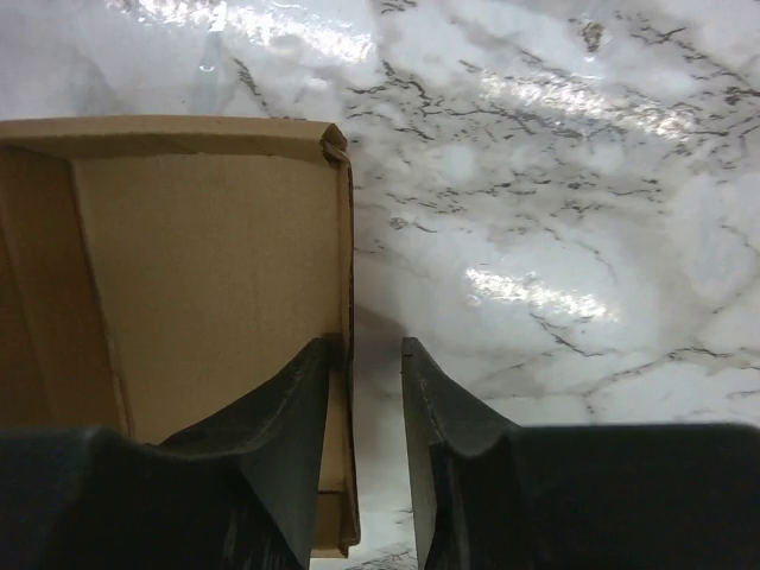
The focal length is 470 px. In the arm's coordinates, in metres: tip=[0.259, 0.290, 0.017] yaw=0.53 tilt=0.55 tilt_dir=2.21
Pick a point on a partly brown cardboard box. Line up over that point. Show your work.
Partly brown cardboard box: pixel (175, 248)
Spot straight below the gripper: (365, 343)
Error right in the image ≈ -0.057 m
Error up in the image ≈ 0.033 m
Image right, in the arm's axes = (cos(yaw), sin(yaw)) = (cos(0.53), sin(0.53)) = (0.863, 0.506)
Image up, in the arm's axes = (-sin(yaw), cos(yaw)) = (-0.506, 0.863)
Move = error right × image right + error up × image up = -0.057 × (0.863, 0.506) + 0.033 × (-0.506, 0.863) = (-0.066, 0.000) m
Goal = tip + move = (0.259, 0.290) + (-0.066, 0.000) = (0.193, 0.290) m
Length of the move = √((-0.066)² + 0.000²) = 0.066 m
Lined up to begin with (within 0.02 m)? 0.066 ≥ 0.02, so no
